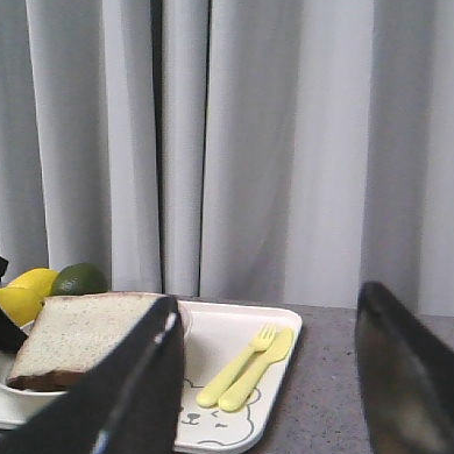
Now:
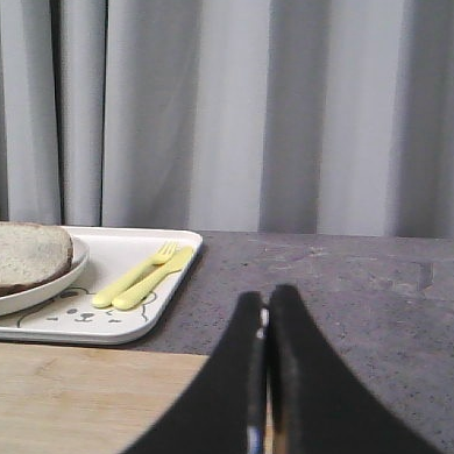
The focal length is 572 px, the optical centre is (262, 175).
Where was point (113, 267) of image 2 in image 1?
[215, 351]
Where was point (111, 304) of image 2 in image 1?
[216, 403]
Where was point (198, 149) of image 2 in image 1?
[294, 218]
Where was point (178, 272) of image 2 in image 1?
[281, 363]
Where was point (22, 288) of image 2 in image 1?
hidden
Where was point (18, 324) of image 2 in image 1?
hidden
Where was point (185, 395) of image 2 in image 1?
on the gripper
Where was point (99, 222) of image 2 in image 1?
[197, 292]
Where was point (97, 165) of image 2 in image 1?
[195, 237]
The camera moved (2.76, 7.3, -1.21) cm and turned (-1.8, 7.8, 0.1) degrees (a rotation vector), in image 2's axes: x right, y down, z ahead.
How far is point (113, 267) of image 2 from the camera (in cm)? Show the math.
Match in image 1: (215, 351)
Lens distortion: small
With the camera's turn undone = (215, 351) rotated by (1.8, -7.8, -0.1) degrees = (136, 335)
Disparity in y = 335 - 267 = 68 px
Pixels from centre = 335 - 175 = 160 px
Depth = (focal length * move down - pixels from centre * move ahead) / disparity = (572 * 7.3 - 160 * (-1.21)) / 68 = (4175.6 - (-193.6)) / 68 = 4369.2 / 68 = 64.3 cm
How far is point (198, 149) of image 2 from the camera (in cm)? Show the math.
Match in image 1: (294, 218)
Lens distortion: small
With the camera's turn undone = (294, 218) rotated by (1.8, -7.8, -0.1) degrees = (216, 200)
Disparity in y = 200 - 149 = 51 px
Pixels from centre = 200 - 175 = 25 px
Depth = (focal length * move down - pixels from centre * move ahead) / disparity = (572 * 7.3 - 25 * (-1.21)) / 51 = (4175.6 - (-30.25)) / 51 = 4205.85 / 51 = 82.5 cm
